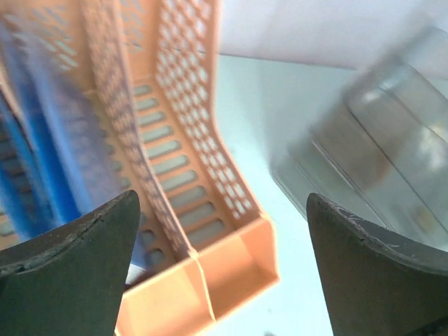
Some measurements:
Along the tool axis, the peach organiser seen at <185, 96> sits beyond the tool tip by 8.2 inches.
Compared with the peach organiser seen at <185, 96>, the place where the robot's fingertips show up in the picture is lower.
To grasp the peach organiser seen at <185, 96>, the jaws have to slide left.
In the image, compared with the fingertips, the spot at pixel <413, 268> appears lower.
